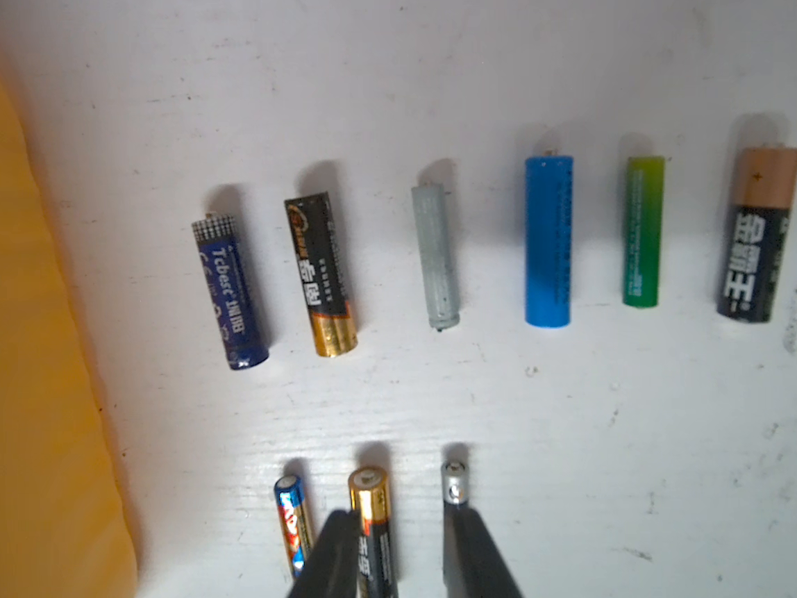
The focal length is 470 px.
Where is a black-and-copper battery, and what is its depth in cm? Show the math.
Pixel: (309, 210)
Endpoints: (305, 196), (339, 355)
Size in the image = √((339 - 305)² + (355 - 196)²) = 163 px
Physical size ≈ 4.8 cm
Distance = focal length · physical size / size in the image = 470 · 4.8 / 163 = 13.8 cm
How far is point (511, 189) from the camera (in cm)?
14.8
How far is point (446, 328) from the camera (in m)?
0.148
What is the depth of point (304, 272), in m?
0.145
